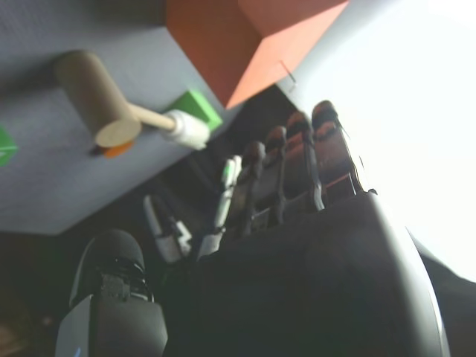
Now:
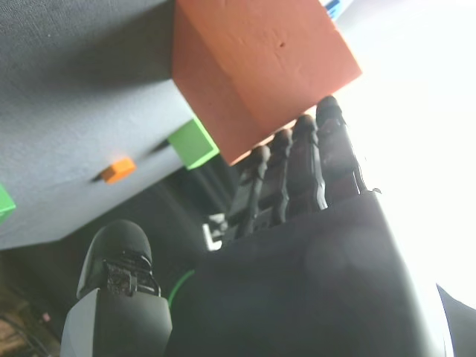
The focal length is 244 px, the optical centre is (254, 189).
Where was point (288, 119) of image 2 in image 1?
[280, 24]
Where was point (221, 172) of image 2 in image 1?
[220, 164]
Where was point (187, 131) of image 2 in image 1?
[184, 103]
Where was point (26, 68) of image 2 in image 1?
out of view
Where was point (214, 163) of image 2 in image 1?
[213, 156]
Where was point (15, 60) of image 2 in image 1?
out of view
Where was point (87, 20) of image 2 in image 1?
out of view
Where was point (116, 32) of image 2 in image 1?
out of view
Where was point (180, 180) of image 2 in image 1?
[179, 173]
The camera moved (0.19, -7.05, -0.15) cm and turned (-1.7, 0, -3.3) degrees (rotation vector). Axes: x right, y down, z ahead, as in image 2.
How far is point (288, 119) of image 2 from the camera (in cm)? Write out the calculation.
Same point in image 1: (280, 24)
Lens distortion: small
Corrected for the turn = (280, 24) rotated by (1.7, 0, 3.3) degrees = (290, 15)
Parallax in y = 15 - 119 = -104 px
Pixels from centre = 15 - 189 = -174 px
Depth = (focal length * move down - pixels from centre * move ahead) / parallax = (244 * (-7.05) - (-174) * (-0.15)) / (-104) = (-1720.2 - 26.1) / (-104) = -1746.3 / (-104) = 16.8 cm
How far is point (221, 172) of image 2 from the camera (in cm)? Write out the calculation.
Same point in image 1: (220, 164)
Lens distortion: small
Corrected for the turn = (220, 164) rotated by (1.7, 0, 3.3) degrees = (222, 155)
Parallax in y = 155 - 172 = -17 px
Pixels from centre = 155 - 189 = -34 px
Depth = (focal length * move down - pixels from centre * move ahead) / parallax = (244 * (-7.05) - (-34) * (-0.15)) / (-17) = (-1720.2 - 5.1) / (-17) = -1725.3 / (-17) = 101.5 cm
